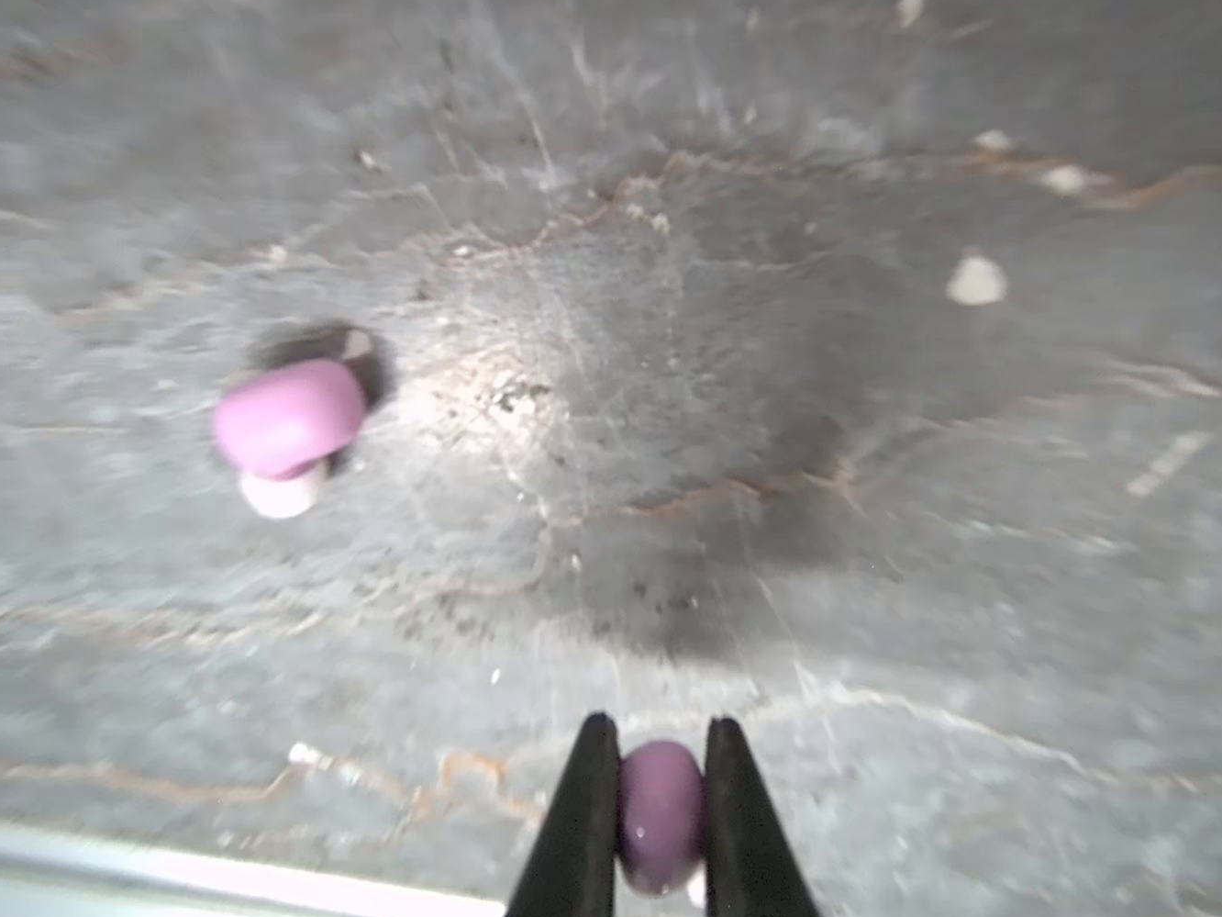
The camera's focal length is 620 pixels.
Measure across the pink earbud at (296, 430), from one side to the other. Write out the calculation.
Actual size ≈ 2.1 cm
Edges: (269, 373), (322, 483)
Size in pixels = √((322 - 269)² + (483 - 373)²) = 122 px
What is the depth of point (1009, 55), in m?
0.08
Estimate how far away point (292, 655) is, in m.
0.12
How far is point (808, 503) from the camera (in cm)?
10.7
